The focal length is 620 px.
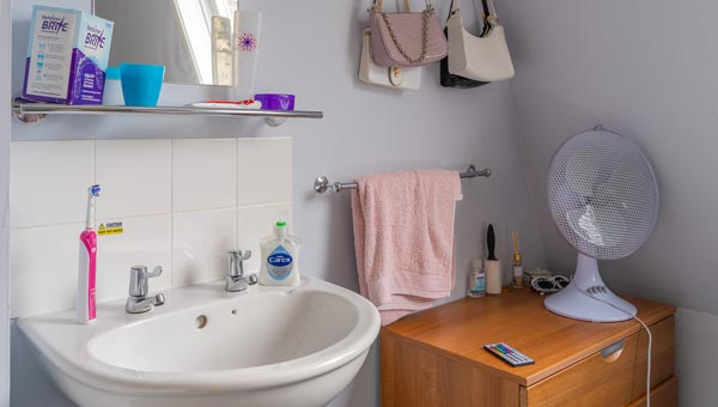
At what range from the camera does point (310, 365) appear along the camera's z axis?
0.97 m

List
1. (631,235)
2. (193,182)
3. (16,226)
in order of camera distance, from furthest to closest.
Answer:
(631,235) > (193,182) > (16,226)

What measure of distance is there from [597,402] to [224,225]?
1093 millimetres

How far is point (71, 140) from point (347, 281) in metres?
0.82

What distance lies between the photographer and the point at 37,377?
3.87ft

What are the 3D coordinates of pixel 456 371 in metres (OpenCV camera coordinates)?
(0.24, 0.42, 1.54)

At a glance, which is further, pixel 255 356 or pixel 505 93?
pixel 505 93

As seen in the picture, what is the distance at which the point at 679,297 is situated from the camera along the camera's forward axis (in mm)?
2072

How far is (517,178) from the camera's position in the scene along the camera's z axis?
2.23 metres

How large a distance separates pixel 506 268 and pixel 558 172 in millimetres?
471

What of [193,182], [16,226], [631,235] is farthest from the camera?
[631,235]

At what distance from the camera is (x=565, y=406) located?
1.54 metres

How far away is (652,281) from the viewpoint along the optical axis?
2.12m

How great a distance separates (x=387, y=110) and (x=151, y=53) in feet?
2.30

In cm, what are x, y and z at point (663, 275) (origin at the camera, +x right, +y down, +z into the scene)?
(102, 24, 208)

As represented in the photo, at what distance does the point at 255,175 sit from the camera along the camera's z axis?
1483 mm

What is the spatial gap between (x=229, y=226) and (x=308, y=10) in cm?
57

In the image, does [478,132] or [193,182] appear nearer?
[193,182]

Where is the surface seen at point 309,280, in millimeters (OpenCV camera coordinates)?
(-117, 182, 1462)

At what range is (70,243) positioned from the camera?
3.96ft

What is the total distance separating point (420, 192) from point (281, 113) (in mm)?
565

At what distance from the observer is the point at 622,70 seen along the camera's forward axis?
182 cm

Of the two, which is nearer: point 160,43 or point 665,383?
point 160,43
